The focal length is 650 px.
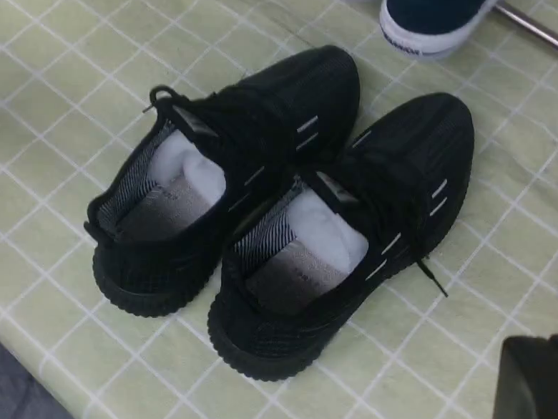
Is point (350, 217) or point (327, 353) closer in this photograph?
point (350, 217)

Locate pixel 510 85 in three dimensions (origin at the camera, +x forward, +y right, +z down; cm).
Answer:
(56.4, 20.0, -10.7)

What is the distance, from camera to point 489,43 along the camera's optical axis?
0.585 m

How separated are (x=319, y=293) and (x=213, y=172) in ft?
0.377

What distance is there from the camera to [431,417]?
446 mm

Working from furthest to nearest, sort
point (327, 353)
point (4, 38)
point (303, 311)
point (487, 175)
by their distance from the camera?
point (4, 38)
point (487, 175)
point (327, 353)
point (303, 311)

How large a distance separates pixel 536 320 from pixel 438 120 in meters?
0.165

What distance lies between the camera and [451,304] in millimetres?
481

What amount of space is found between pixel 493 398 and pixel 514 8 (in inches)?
13.97

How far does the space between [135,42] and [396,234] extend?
305mm

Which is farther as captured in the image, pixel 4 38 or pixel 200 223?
pixel 4 38

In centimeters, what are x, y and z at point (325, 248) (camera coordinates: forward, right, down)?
(47.7, 3.4, 2.9)

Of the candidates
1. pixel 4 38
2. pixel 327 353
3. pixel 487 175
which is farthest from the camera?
pixel 4 38

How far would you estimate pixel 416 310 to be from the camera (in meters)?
0.479

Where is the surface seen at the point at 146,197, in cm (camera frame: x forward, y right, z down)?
(48.2, -9.8, -0.9)

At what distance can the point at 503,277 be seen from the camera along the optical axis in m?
0.489

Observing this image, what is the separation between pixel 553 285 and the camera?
1.593 feet

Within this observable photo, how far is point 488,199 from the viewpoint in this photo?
517 millimetres

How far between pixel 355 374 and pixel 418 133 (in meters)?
0.182

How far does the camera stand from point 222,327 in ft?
1.410

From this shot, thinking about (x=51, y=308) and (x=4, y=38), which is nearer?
(x=51, y=308)

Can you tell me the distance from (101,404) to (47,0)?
0.374 m

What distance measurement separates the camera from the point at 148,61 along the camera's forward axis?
22.83 inches
